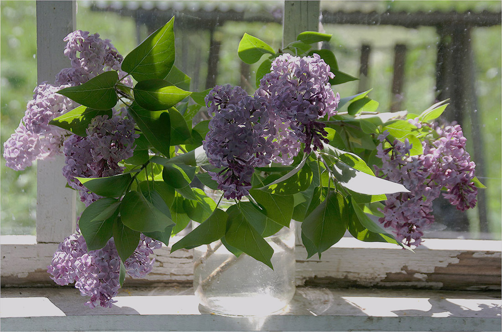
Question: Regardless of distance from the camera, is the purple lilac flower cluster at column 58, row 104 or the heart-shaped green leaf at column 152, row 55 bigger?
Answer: the purple lilac flower cluster

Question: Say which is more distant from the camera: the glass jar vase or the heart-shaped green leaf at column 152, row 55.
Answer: the glass jar vase

